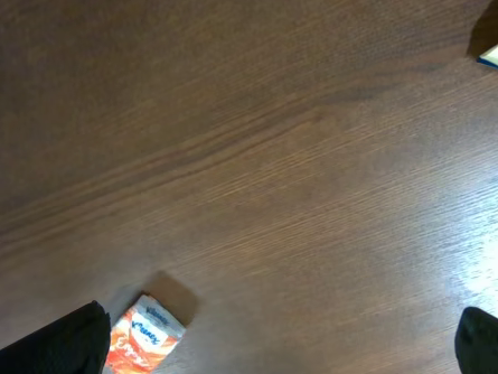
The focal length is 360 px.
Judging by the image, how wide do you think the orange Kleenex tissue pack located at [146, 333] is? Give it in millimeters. 55
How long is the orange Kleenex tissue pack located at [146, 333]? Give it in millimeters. 81
